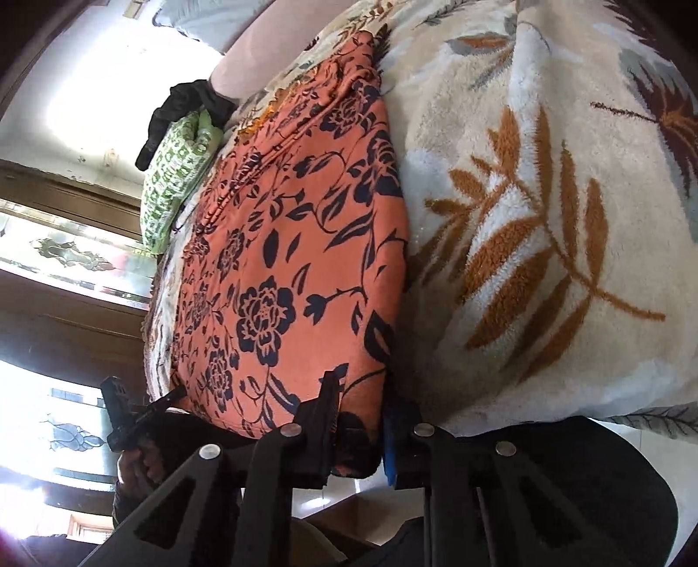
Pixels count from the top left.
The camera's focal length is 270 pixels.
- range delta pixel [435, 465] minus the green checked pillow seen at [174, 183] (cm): -55
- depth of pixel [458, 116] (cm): 13
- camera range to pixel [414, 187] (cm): 14
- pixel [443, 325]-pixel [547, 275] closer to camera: pixel [547, 275]
